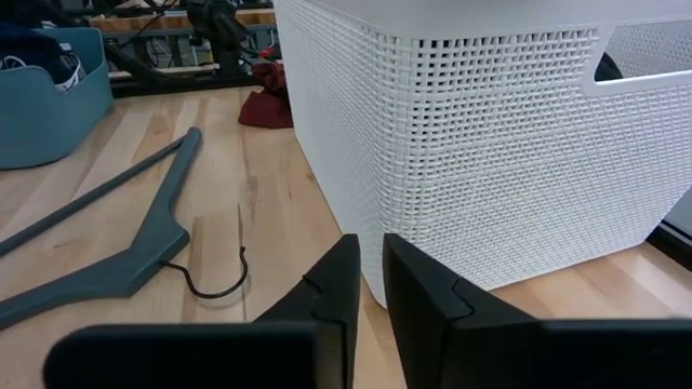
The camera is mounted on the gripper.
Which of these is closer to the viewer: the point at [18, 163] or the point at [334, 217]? The point at [334, 217].
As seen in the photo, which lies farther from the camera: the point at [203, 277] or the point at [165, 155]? The point at [165, 155].
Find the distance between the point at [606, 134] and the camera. 0.203 metres.
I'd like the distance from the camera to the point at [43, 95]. 0.404 metres.
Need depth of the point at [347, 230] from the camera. 0.305 metres.
